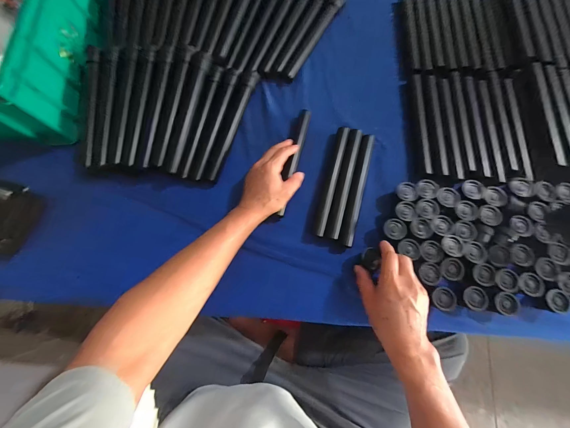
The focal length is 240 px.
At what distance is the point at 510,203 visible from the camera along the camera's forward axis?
16.00 inches

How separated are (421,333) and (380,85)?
47.1 centimetres

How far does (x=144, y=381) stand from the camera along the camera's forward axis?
243 millimetres

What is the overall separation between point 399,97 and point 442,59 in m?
0.113

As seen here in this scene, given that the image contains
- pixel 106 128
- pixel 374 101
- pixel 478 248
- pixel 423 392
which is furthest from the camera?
pixel 374 101

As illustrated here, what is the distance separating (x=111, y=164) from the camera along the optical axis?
0.429 m

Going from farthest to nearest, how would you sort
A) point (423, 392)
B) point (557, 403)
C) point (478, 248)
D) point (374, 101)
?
1. point (557, 403)
2. point (374, 101)
3. point (478, 248)
4. point (423, 392)

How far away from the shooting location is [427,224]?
1.323 feet

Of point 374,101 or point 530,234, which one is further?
point 374,101

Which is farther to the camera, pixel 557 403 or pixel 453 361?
pixel 557 403

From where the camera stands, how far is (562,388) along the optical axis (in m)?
0.984

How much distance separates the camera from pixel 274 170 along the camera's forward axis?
395 millimetres

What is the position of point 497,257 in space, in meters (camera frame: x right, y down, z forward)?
(0.340, 0.070, 0.384)

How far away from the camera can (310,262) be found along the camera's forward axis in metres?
0.431

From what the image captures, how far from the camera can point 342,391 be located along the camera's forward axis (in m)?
0.440

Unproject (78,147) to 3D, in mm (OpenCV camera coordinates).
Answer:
(-410, -131, 477)

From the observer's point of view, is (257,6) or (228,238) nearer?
(228,238)

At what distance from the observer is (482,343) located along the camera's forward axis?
1011 millimetres

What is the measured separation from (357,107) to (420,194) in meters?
0.228

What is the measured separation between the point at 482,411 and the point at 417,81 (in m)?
1.240

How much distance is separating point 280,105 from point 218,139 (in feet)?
0.485

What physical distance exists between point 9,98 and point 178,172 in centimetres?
24.7

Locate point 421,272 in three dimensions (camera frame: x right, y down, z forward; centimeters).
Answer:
(21.9, 9.4, 38.6)
